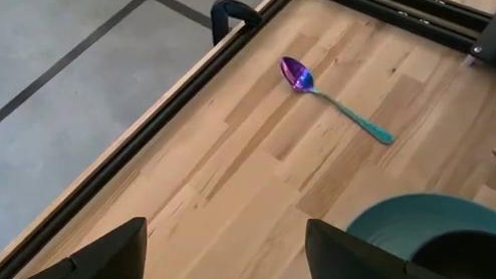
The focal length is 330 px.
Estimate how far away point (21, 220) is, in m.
1.52
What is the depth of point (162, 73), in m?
1.74
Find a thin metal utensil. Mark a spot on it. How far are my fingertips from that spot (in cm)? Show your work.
Where the fingertips would meet: at (233, 235), depth ≈ 11.0 cm
Thin metal utensil: at (295, 71), depth ≈ 51.4 cm
Ahead = object depth - fingertip depth = 51.4 - 11.0 = 40.4 cm
Right of the fingertips ≈ 13.7 cm
Down from the fingertips ≈ -18.9 cm
Distance = sqrt(ahead^2 + right^2 + down^2) = sqrt(40.4^2 + 13.7^2 + (-18.9)^2) = 46.7 cm
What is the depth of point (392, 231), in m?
0.40
